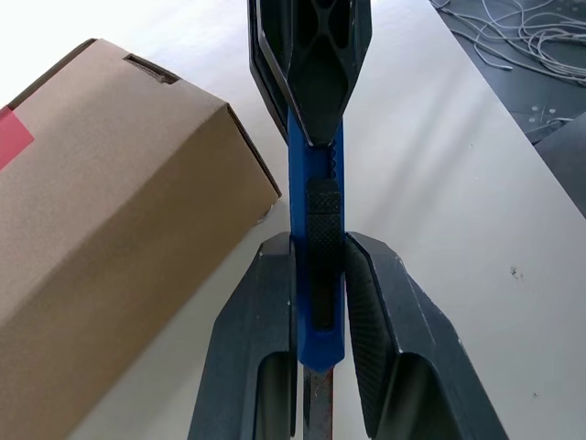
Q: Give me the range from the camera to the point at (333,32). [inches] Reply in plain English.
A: Seen from the camera, the point at (333,32) lies at a depth of 3.3 in.
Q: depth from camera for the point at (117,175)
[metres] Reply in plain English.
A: In this image, the depth of the point at (117,175) is roughly 0.110 m.
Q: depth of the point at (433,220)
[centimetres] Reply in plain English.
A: The point at (433,220) lies at roughly 15.4 cm from the camera.
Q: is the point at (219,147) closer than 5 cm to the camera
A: no
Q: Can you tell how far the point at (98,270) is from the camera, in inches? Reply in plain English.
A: The point at (98,270) has a depth from the camera of 4.3 in.
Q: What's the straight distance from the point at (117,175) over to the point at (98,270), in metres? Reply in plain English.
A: The distance of the point at (117,175) from the point at (98,270) is about 0.030 m.
